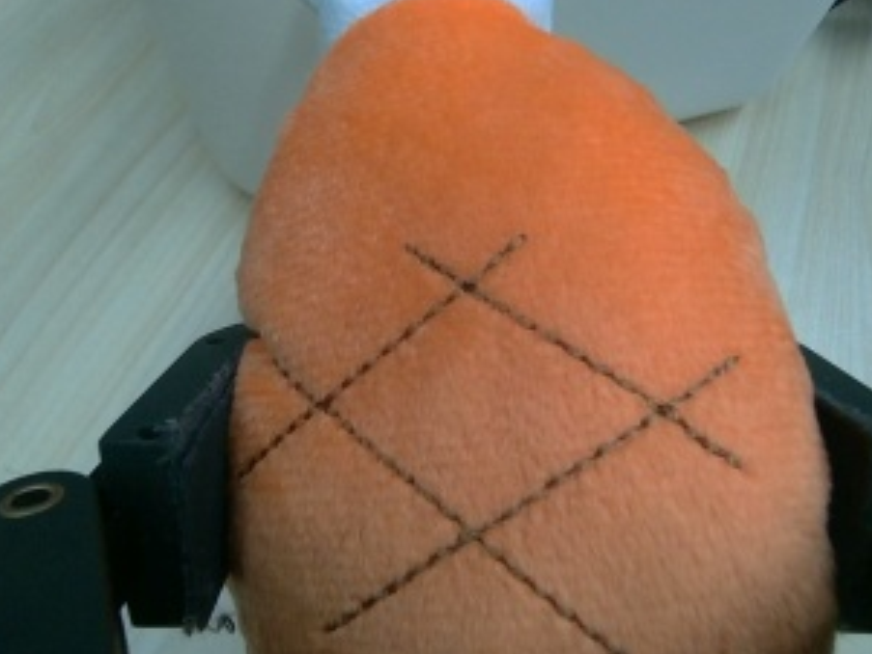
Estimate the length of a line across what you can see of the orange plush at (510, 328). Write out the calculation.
Physical size ≈ 6.1 cm
Edges: (253, 328), (789, 328)
Size in the image = 789 - 253 = 536 px
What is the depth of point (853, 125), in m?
0.275
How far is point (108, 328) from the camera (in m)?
0.227
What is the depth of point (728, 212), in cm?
7.1
